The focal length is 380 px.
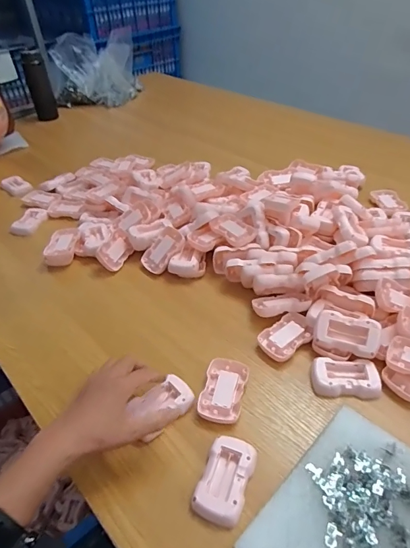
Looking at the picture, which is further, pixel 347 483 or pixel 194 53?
pixel 194 53

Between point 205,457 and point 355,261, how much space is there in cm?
36.8

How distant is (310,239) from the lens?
27.81 inches

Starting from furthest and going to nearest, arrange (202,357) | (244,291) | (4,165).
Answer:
(4,165) → (244,291) → (202,357)

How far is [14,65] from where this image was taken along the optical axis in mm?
1810

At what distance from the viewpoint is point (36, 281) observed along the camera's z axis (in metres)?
0.688

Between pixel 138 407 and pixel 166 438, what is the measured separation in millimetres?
50

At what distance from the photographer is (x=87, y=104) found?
4.713ft

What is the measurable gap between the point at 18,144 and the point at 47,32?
1.098 m

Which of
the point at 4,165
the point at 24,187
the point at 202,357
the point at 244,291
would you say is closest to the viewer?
the point at 202,357

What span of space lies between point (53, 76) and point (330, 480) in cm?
151.2

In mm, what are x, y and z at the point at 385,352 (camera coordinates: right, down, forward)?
(243, 105, 516)

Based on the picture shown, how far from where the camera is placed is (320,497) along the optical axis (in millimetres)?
400

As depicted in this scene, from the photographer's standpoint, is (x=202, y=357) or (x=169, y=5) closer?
(x=202, y=357)

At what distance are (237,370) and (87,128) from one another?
1.077m

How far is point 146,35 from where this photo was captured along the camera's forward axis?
1.931 m

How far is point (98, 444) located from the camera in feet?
1.263

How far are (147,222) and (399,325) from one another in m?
0.471

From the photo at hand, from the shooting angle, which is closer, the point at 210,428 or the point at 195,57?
the point at 210,428

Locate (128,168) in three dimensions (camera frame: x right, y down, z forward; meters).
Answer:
(-0.193, -0.268, 0.968)

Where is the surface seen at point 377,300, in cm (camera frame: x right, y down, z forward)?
(26.2, 4.1, 58.1)

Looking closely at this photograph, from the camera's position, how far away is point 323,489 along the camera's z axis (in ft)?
1.331

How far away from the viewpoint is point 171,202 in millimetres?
816
